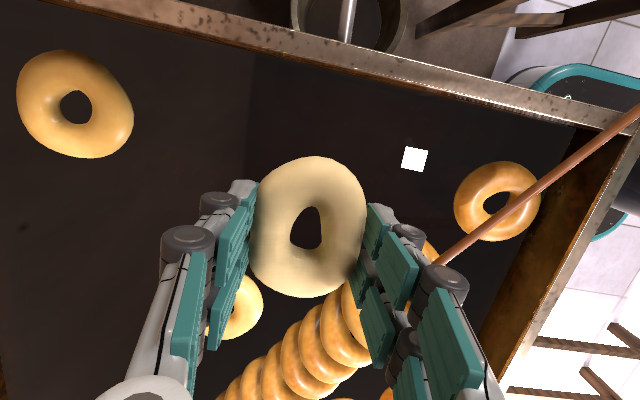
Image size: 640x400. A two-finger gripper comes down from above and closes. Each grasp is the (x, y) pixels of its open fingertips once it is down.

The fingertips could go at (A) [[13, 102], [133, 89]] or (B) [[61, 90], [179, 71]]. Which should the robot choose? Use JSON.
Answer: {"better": "A", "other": "finger_hits_object"}

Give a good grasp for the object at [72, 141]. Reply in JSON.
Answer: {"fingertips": [[55, 41], [97, 164]]}

